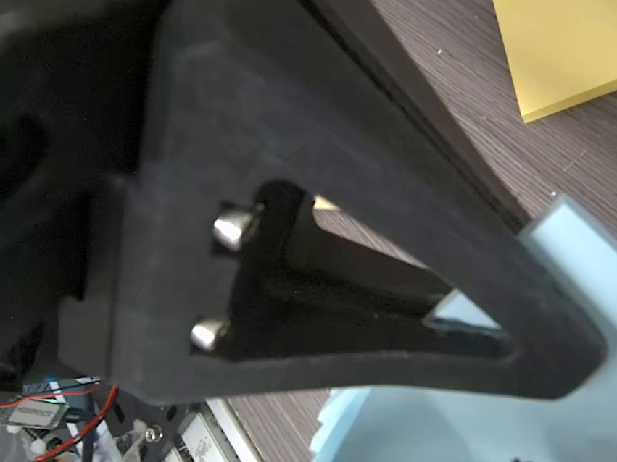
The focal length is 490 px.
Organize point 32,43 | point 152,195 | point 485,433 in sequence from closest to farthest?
point 32,43, point 152,195, point 485,433

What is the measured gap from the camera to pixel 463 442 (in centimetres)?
9.8

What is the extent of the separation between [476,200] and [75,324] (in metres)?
0.067

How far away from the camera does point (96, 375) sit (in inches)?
3.74

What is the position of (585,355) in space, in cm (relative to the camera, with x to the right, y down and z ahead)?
(4.6, 2.0, 7.4)

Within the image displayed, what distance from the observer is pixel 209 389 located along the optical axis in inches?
3.61

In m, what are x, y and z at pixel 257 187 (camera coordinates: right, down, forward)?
(-0.006, -0.005, 0.065)

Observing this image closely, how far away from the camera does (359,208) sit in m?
0.066

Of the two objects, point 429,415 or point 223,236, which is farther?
point 429,415

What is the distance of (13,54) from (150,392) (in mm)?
61

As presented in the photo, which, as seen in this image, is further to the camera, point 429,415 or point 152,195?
point 429,415

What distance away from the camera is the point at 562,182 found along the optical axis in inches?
8.70

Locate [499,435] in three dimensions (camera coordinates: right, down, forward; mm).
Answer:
(39, 39, 95)

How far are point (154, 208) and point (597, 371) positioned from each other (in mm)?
77

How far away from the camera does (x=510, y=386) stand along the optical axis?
82mm

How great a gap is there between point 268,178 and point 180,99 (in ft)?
0.042

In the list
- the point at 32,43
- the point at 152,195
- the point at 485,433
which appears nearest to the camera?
the point at 32,43

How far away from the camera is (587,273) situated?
72mm

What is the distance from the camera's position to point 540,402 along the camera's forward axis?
0.288ft

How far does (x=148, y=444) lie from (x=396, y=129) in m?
0.345

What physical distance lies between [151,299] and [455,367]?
0.049 meters

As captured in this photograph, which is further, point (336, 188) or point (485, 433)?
point (485, 433)

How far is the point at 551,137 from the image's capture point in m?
0.227
